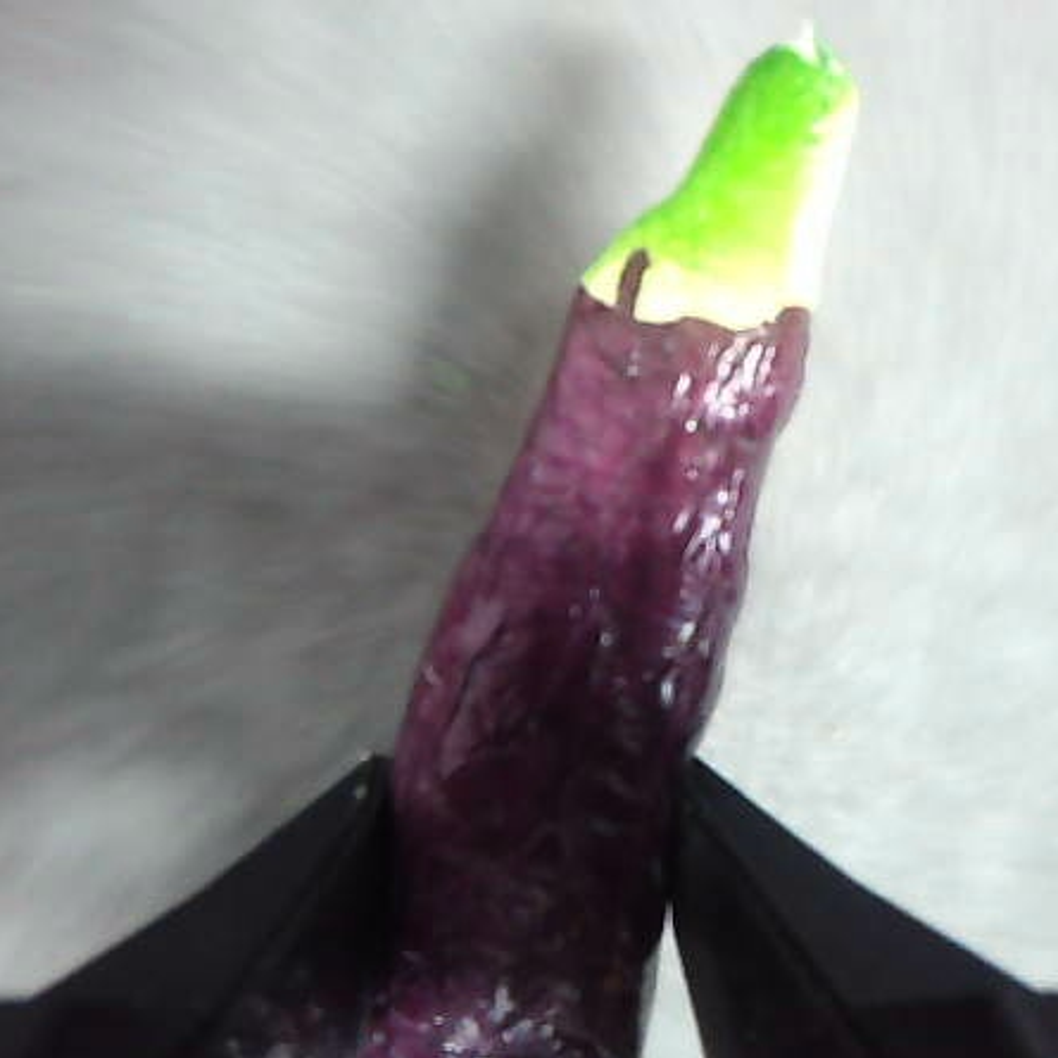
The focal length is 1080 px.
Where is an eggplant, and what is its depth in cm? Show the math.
Position in the image: (569, 671)
Endpoints: (464, 560), (730, 623)
Size in pixels = sqrt((730 - 464)**2 + (623 - 560)**2) = 273 px
Actual size ~ 2.9 cm
Distance from the camera = focal length * actual size / size in pixels = 1080 * 2.9 / 273 = 11.5 cm
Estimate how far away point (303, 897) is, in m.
0.094
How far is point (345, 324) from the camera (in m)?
0.154
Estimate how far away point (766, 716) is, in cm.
17.3
